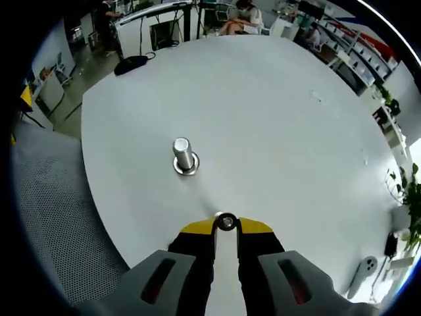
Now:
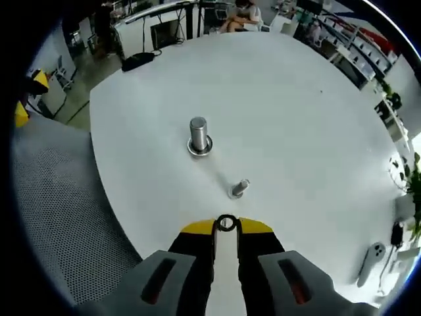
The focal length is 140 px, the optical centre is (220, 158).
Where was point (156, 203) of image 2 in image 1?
[143, 219]
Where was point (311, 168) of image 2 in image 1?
[303, 187]
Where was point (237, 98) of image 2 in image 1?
[229, 110]
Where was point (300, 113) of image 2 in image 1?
[297, 126]
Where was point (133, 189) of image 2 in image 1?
[121, 204]
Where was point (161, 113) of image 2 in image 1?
[149, 124]
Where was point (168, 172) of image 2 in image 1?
[154, 189]
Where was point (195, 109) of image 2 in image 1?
[184, 121]
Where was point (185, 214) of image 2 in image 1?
[171, 233]
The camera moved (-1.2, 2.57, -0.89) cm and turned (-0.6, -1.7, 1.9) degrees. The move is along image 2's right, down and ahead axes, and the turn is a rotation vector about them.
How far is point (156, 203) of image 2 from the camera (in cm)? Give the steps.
Match in image 1: (143, 219)
Lens distortion: too large to triangulate
Estimated depth ≈ 17.5 cm
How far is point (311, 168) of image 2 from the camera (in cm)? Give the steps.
Match in image 1: (303, 187)
Lens distortion: too large to triangulate
Estimated depth ≈ 21.6 cm
